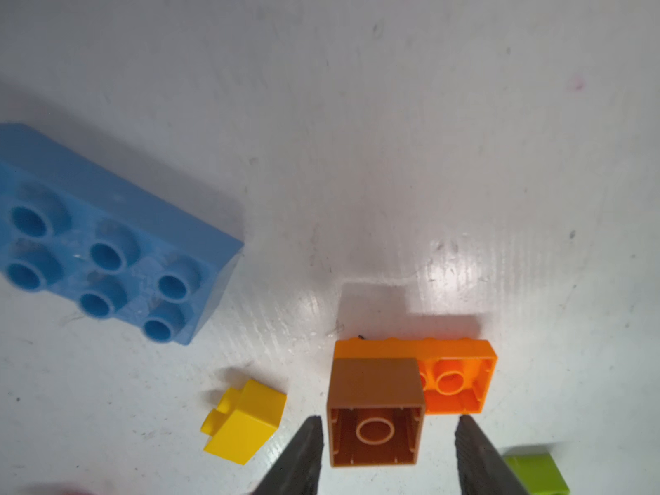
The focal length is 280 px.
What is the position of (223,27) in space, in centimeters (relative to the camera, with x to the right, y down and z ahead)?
(-2.5, -5.1, 7.8)

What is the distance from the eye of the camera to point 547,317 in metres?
0.101

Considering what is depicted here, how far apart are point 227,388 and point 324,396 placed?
4.4cm

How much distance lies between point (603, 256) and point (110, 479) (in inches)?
10.09

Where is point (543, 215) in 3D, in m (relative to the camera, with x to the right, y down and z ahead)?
(0.073, -0.011, 0.085)

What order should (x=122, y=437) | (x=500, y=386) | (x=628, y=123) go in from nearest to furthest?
(x=628, y=123) < (x=500, y=386) < (x=122, y=437)

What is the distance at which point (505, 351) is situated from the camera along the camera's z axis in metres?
0.109

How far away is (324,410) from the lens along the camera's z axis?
0.440ft

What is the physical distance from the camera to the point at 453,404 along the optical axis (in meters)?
0.109

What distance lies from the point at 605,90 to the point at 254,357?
0.491 feet

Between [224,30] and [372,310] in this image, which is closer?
[224,30]

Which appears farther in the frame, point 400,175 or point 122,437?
point 122,437

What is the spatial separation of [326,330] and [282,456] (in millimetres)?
46

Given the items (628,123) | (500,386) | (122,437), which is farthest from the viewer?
(122,437)

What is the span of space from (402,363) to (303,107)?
8.7 cm

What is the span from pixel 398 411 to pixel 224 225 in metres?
0.089

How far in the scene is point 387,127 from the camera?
8.1cm

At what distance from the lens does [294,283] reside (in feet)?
0.346

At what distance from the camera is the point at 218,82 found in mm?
83

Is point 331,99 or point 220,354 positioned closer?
point 331,99

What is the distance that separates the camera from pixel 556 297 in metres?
0.097

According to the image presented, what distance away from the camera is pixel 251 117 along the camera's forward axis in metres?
0.085

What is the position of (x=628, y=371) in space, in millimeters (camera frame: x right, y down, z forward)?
(142, 55, 107)
